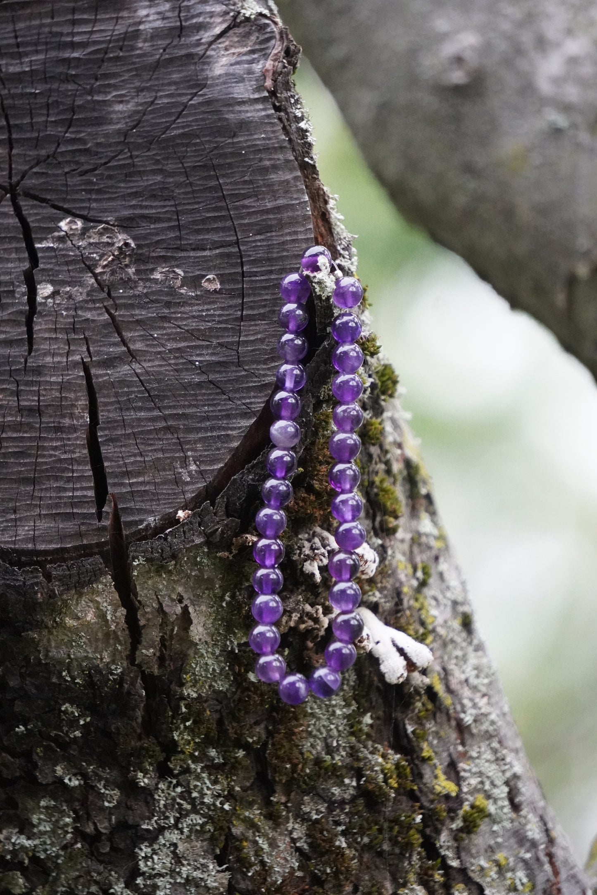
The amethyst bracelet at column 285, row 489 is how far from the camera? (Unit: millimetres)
Approx. 215 millimetres.
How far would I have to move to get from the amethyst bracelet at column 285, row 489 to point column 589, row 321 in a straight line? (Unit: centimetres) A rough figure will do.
Approx. 10 centimetres.
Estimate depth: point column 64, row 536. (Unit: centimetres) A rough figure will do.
Approx. 21 centimetres.
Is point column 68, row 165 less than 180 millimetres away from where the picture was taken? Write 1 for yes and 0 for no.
0
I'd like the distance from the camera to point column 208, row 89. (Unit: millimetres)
Approx. 221 millimetres.
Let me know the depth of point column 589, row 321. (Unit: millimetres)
Approx. 270 millimetres.
